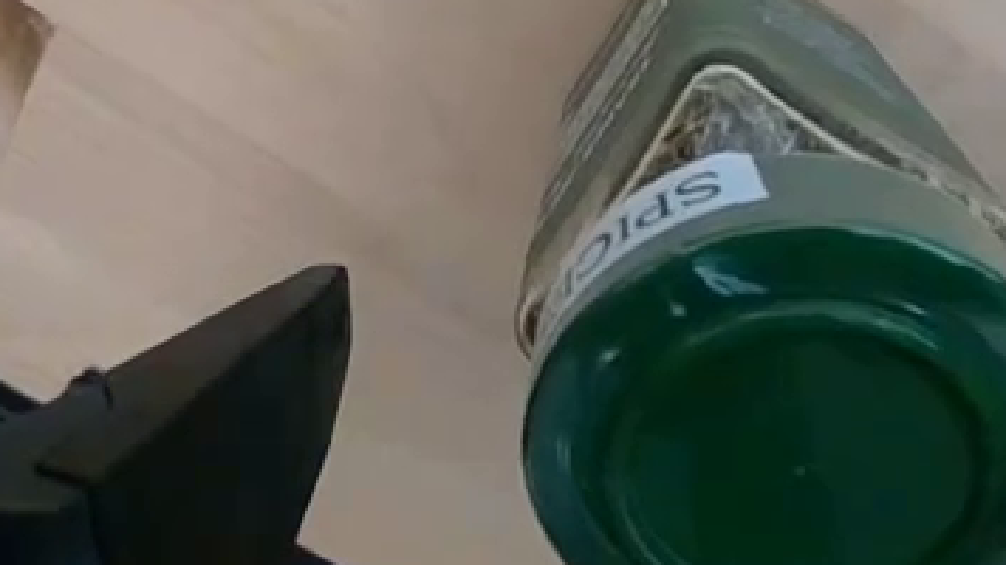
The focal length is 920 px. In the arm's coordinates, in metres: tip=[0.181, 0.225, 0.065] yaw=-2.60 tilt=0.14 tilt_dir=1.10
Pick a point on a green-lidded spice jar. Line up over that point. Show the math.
Green-lidded spice jar: pixel (812, 422)
Going straight down, the gripper lands at: (651, 302)
Error right in the image ≈ 0.013 m
Error up in the image ≈ 0.012 m, ignoring height (the point only appears below the landing spot because of the viewpoint)
Image right, in the arm's axes = (cos(yaw), sin(yaw)) = (cos(-2.60), sin(-2.60)) = (-0.857, -0.516)
Image up, in the arm's axes = (-sin(yaw), cos(yaw)) = (0.516, -0.857)
Move = error right · image right + error up · image up = 0.013 · (-0.857, -0.516) + 0.012 · (0.516, -0.857) = (-0.005, -0.017) m
Goal = tip + move = (0.181, 0.225) + (-0.005, -0.017) = (0.176, 0.208) m
Length of the move = √((-0.005)² + (-0.017)²) = 0.018 m
Lined up already (within 0.02 m)? 0.018 < 0.02, so yes
